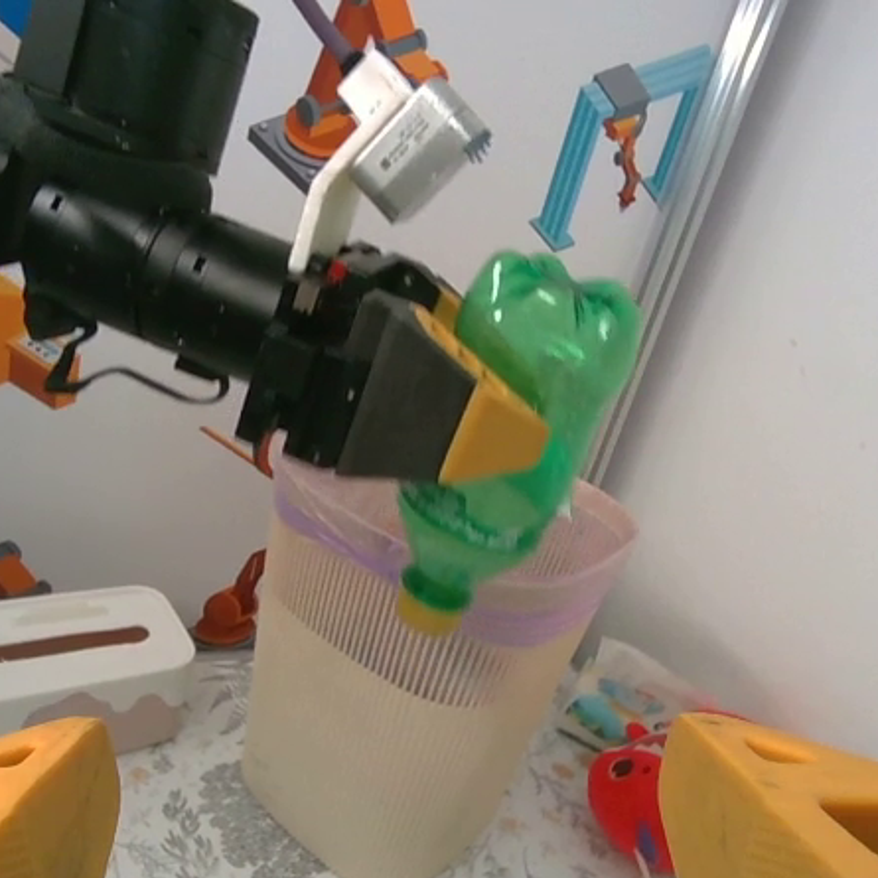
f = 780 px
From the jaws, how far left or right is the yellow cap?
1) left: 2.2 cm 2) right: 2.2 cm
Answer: 2) right: 2.2 cm
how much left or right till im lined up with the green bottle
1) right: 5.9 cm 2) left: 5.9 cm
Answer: 1) right: 5.9 cm
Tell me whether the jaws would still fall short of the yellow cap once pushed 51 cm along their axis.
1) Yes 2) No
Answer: 2) No
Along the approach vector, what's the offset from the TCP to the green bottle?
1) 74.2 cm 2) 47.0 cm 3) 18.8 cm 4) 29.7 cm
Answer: 3) 18.8 cm
